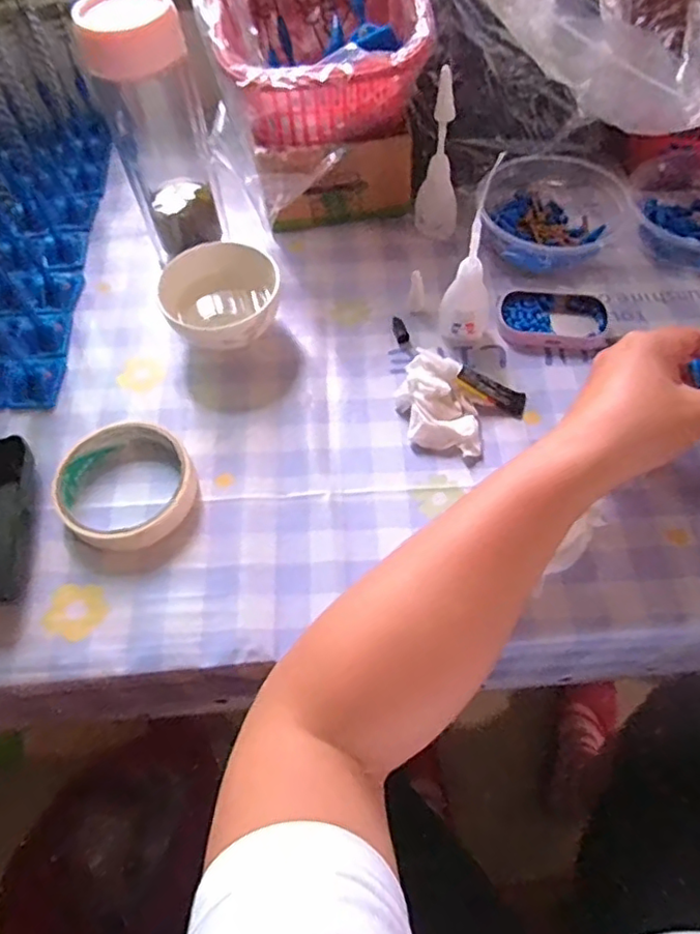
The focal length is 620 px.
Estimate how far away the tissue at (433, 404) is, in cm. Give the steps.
Edge pixels: (424, 348), (464, 459)
Actual size ≈ 8.0 cm
Size in the image = sqrt((464 - 424)^2 + (459 - 348)^2) = 118 px
Distance from the camera = focal length * actual size / size in the image = 620 * 8.0 / 118 = 42.0 cm
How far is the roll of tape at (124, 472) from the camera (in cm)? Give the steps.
Edge pixels: (52, 490), (199, 490)
Actual size ≈ 9.4 cm
Size in the image = 199 - 52 = 147 px
Distance from the camera = focal length * actual size / size in the image = 620 * 9.4 / 147 = 39.6 cm
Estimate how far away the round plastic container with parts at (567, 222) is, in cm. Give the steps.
Edge pixels: (481, 216), (636, 217)
Actual size ≈ 12.5 cm
Size in the image = sqrt((636 - 481)^2 + (217 - 216)^2) = 155 px
Distance from the camera = focal length * actual size / size in the image = 620 * 12.5 / 155 = 50.0 cm
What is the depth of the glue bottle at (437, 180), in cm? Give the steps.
Edge pixels: (442, 66), (441, 239)
Actual size ≈ 13.4 cm
Size in the image = sqrt((442 - 441)^2 + (239 - 66)^2) = 173 px
Distance from the camera = focal length * actual size / size in the image = 620 * 13.4 / 173 = 48.0 cm
